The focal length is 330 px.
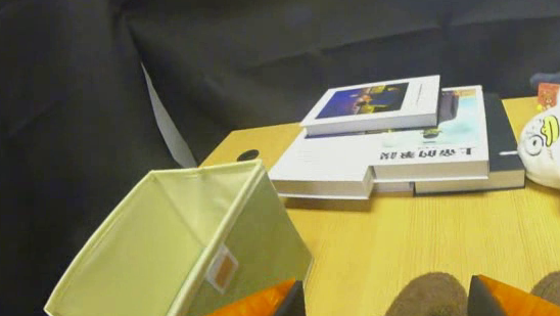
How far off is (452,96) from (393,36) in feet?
0.860

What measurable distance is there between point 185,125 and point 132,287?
0.848 meters

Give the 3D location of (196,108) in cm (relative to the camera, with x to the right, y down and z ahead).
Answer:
(-28.2, -17.8, 107.9)

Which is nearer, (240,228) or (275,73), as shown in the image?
(240,228)

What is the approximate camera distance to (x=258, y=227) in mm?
329

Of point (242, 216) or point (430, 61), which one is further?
point (430, 61)

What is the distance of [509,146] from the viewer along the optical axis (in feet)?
1.297

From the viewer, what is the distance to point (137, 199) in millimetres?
418

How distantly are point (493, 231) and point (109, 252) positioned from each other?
467 mm

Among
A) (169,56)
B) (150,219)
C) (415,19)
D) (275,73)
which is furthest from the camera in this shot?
(169,56)

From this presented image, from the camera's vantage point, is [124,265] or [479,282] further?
[124,265]

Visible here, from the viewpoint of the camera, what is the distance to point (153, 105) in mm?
1109

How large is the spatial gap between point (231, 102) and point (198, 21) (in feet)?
0.972

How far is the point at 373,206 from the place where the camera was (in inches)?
18.26

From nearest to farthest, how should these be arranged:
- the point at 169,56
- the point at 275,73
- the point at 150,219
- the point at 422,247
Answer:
the point at 422,247 → the point at 150,219 → the point at 275,73 → the point at 169,56

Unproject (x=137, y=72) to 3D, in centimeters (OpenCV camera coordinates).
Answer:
(-50.4, -31.6, 103.9)

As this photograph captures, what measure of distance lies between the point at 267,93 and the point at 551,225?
79.2cm

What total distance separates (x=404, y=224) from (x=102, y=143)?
879mm

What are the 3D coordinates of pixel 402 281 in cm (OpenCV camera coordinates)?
(12.8, 16.2, 33.6)

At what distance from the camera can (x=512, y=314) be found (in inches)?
3.32

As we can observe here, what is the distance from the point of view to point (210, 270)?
0.253 meters

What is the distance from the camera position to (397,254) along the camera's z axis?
14.69 inches

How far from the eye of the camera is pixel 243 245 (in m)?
0.302
